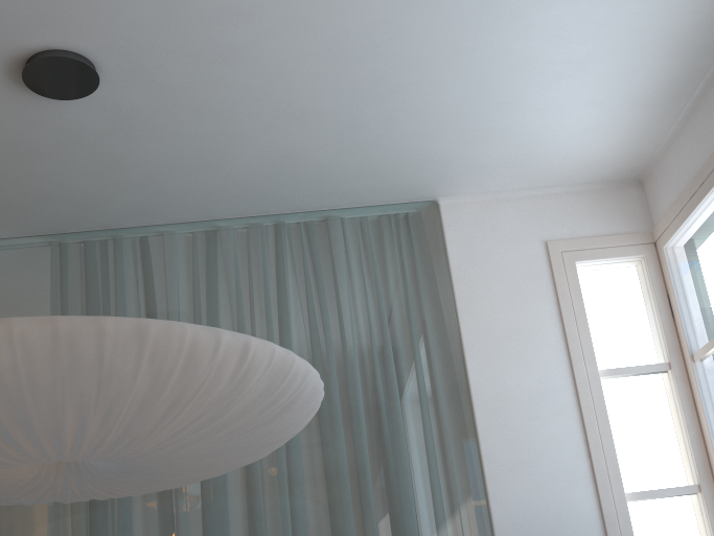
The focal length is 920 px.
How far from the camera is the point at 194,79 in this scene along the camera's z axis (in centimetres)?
319

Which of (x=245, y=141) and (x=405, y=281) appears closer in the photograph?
(x=245, y=141)

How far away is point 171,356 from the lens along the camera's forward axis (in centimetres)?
206

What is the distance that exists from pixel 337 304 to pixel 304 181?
0.54 meters

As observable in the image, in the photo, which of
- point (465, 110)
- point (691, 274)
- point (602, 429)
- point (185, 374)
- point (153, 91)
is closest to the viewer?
point (185, 374)

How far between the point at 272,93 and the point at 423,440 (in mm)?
1515

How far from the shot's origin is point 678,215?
3903mm

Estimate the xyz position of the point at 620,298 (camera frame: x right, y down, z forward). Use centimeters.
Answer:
(897, 104, 3138)

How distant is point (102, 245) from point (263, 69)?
4.34 feet

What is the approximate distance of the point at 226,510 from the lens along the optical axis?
363 cm

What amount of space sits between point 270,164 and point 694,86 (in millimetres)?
1680

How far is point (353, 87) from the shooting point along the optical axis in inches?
131

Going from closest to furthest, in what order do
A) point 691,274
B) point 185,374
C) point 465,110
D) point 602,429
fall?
point 185,374, point 465,110, point 602,429, point 691,274

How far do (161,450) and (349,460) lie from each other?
147 centimetres

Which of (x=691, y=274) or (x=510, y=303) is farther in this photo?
(x=691, y=274)

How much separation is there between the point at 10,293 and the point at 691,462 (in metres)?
20.2

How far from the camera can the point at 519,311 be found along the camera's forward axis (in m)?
4.02

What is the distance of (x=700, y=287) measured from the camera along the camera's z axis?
35832 mm

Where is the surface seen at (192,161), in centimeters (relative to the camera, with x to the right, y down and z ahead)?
(-64, -42, 367)

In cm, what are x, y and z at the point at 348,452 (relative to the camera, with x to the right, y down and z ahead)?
(-3, 76, 374)

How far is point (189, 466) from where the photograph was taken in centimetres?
257

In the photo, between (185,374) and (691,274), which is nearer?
(185,374)

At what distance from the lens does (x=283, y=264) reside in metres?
4.07
